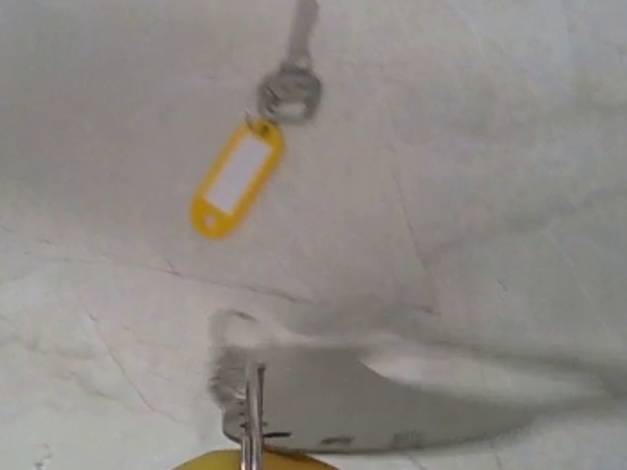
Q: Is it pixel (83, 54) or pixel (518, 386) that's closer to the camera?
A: pixel (518, 386)
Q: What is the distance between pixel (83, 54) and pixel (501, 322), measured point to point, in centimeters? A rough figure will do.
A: about 21 centimeters
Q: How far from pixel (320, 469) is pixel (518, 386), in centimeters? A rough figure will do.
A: about 14 centimeters
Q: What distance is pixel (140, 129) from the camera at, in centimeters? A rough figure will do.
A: about 29 centimeters
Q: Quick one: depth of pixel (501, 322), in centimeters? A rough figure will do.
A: about 22 centimeters
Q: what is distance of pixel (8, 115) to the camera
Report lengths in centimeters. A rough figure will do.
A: about 32 centimeters
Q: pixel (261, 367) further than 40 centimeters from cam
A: nope
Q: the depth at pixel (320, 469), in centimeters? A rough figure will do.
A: about 8 centimeters
